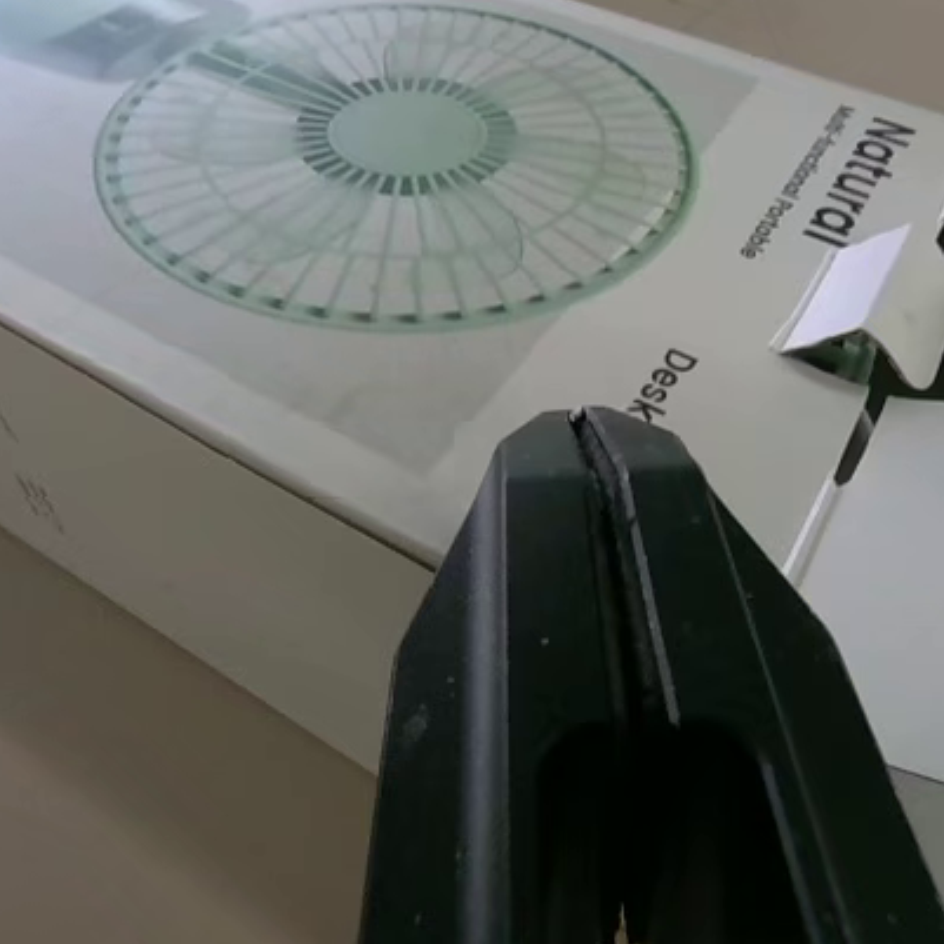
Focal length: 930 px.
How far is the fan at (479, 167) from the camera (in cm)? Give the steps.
Actual size ≈ 10.5 cm
Edges: (97, 167), (693, 167)
Size in the image = 693 - 97 = 596 px
Depth = focal length * actual size / size in the image = 930 * 10.5 / 596 = 16.4 cm
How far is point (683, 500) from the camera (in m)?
0.074
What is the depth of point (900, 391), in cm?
13.5
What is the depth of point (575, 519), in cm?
7.2
